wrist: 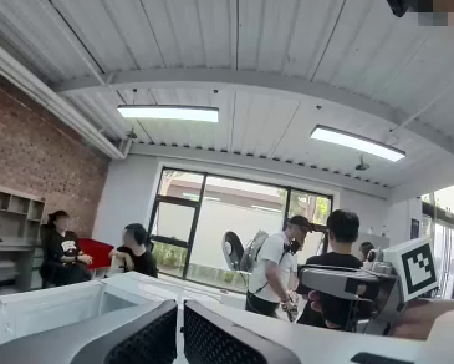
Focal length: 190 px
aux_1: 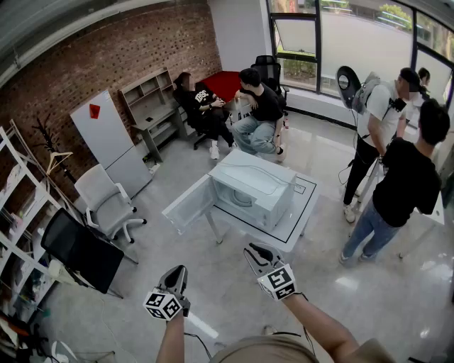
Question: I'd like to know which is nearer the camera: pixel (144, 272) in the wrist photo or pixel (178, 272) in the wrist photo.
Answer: pixel (144, 272) in the wrist photo

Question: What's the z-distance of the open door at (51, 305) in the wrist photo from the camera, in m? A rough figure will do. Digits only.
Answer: 0.3

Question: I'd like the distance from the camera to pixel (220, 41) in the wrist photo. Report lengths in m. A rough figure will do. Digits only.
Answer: 1.6

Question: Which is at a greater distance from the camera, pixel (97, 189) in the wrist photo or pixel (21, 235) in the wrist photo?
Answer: pixel (97, 189) in the wrist photo

